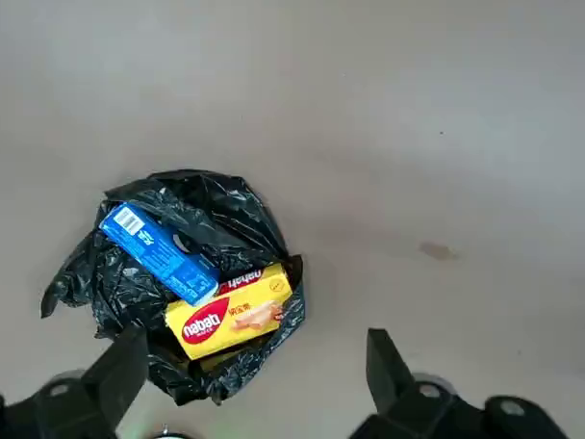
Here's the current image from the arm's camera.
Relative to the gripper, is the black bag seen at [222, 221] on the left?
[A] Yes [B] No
[A]
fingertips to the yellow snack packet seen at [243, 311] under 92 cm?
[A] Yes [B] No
[A]
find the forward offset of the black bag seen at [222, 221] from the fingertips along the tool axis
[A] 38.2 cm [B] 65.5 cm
[A]
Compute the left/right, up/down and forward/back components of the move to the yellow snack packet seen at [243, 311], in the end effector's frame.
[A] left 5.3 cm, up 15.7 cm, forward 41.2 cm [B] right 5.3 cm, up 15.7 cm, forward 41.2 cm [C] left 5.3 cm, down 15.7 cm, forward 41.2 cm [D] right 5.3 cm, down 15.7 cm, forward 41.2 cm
[C]
